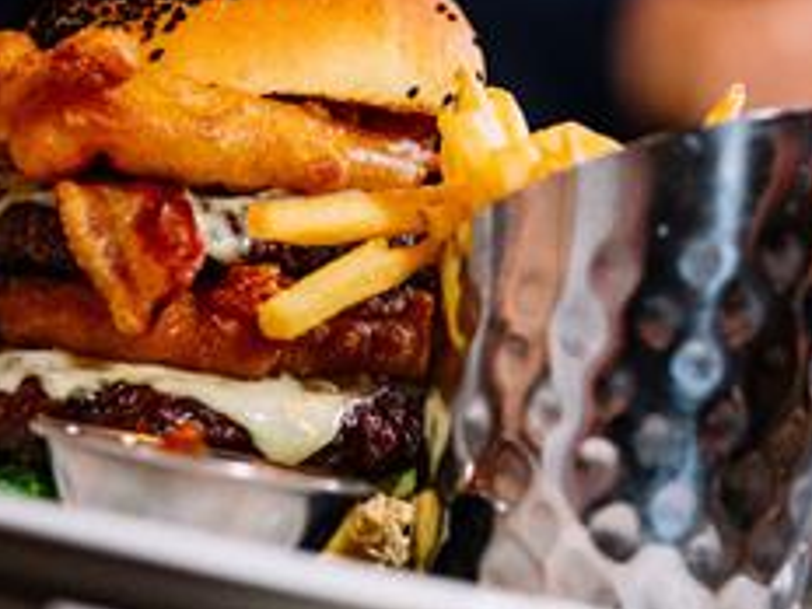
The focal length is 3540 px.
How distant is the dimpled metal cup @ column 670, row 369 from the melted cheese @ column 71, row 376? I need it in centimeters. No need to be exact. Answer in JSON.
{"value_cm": 15}

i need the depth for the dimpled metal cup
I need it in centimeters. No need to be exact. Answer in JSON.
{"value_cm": 76}

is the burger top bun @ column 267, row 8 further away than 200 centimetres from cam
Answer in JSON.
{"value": false}

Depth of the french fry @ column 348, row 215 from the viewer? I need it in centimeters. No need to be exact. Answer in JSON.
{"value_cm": 80}

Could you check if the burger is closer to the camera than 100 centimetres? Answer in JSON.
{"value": true}

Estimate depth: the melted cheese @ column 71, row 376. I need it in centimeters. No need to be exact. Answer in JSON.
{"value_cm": 83}

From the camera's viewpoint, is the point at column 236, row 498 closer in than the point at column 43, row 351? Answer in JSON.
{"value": true}

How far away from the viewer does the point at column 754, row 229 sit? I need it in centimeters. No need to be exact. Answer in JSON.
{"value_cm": 75}

